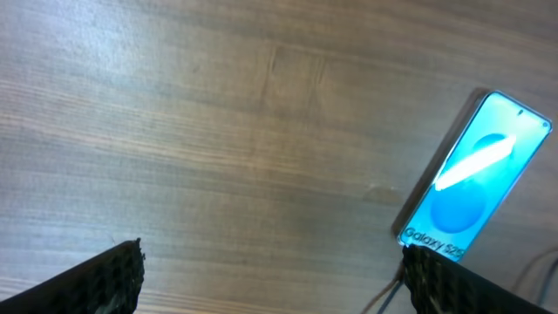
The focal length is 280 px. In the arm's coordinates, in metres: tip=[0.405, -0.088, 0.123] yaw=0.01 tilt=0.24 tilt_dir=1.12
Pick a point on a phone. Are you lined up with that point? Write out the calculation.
Phone: pixel (499, 132)
Going straight down, the gripper lands at: (260, 159)
Gap right in the image ≈ 0.195 m
Gap up in the image ≈ 0.023 m
Image right, in the arm's axes = (cos(yaw), sin(yaw)) = (cos(0.01), sin(0.01)) = (1.000, 0.010)
Image up, in the arm's axes = (-sin(yaw), cos(yaw)) = (-0.010, 1.000)
Move = gap right × image right + gap up × image up = 0.195 × (1.000, 0.010) + 0.023 × (-0.010, 1.000) = (0.195, 0.025) m
New position = tip + move = (0.405, -0.088) + (0.195, 0.025) = (0.600, -0.063) m
Length of the move = √(0.195² + 0.025²) = 0.197 m
Lined up (within 0.02 m)? 0.197 ≥ 0.02, so no
